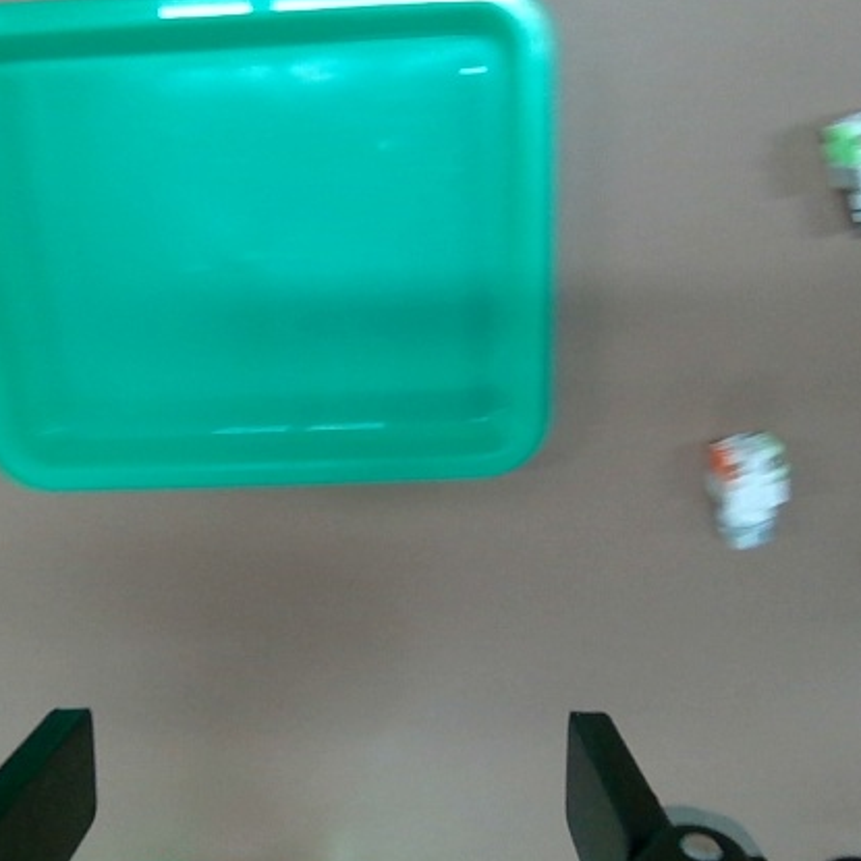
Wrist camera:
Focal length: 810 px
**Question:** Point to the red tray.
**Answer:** No red tray in view, so I can't say.

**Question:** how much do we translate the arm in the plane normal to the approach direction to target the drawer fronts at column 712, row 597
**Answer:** I can't tell, because I don't see any drawer fronts.

